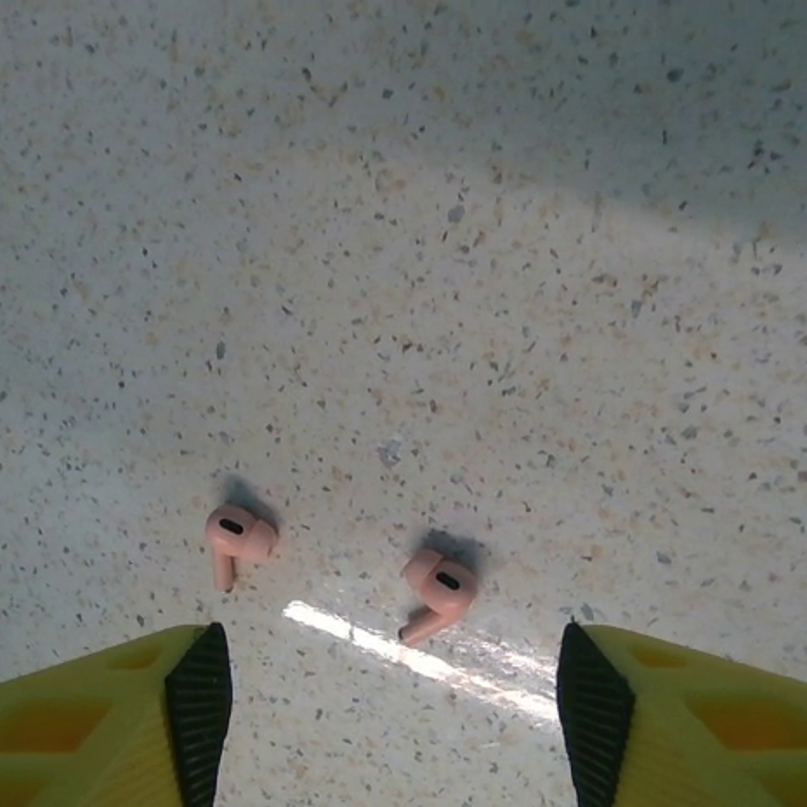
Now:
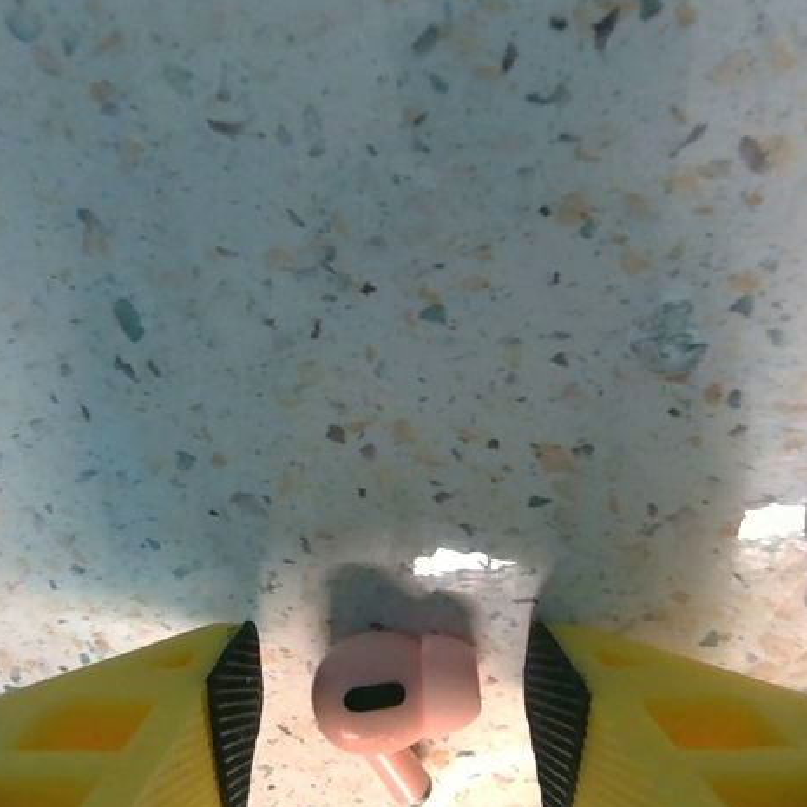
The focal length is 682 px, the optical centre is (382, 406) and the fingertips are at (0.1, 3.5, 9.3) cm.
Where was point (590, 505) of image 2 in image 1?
[342, 499]
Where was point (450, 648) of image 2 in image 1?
[268, 529]
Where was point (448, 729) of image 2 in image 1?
[251, 557]
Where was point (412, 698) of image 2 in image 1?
[244, 535]
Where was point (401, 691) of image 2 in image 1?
[241, 530]
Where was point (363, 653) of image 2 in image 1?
[235, 511]
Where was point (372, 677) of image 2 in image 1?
[233, 518]
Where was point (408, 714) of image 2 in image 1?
[239, 541]
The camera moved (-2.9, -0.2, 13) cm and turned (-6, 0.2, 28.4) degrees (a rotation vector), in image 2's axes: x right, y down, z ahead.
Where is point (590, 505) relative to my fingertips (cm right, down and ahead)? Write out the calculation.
Same point in image 1: (342, 499)
Lens distortion: small
With the camera's turn undone = (342, 499) rotated by (6, -0.2, -28.4) degrees = (371, 438)
Parallax in x = 371 - 590 = -219 px
Pixels from centre = 371 - 382 = -11 px
Depth = (focal length · move right - pixels from centre · move ahead) / parallax = (682 · (-2.9) - (-11) · 13) / (-219) = (-1977.8 - (-143)) / (-219) = -1834.8 / (-219) = 8.4 cm
Right of the camera = (x - centre x) · depth / focal length = (590 - 382) · 8.4 / 682 = 2.6 cm
Down from the camera = (y - centre y) · depth / focal length = (505 - 406) · 8.4 / 682 = 1.2 cm
From the fingertips = (right, down, depth) - fingertips = (2.6, 1.2, 8.4) - (0.1, 3.5, 9.3) = (2.5, -2.3, -0.9) cm
If I closed now, would that point be between the fingertips? no
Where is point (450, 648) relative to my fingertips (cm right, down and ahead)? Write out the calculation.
Same point in image 1: (268, 529)
Lens distortion: small
With the camera's turn undone = (268, 529) rotated by (6, -0.2, -28.4) degrees = (321, 498)
Parallax in y = 498 - 648 = -150 px
Pixels from centre = 498 - 406 = 92 px
Depth = (focal length · move down - pixels from centre · move ahead) / parallax = (682 · (-0.2) - 92 · 13) / (-150) = (-136.4 - 1196) / (-150) = -1332.4 / (-150) = 8.9 cm
Right of the camera = (x - centre x) · depth / focal length = (450 - 382) · 8.9 / 682 = 0.9 cm
Down from the camera = (y - centre y) · depth / focal length = (648 - 406) · 8.9 / 682 = 3.2 cm
From the fingertips = (right, down, depth) - fingertips = (0.9, 3.2, 8.9) - (0.1, 3.5, 9.3) = (0.8, -0.3, -0.4) cm
If I closed now, would that point be between the fingertips? yes
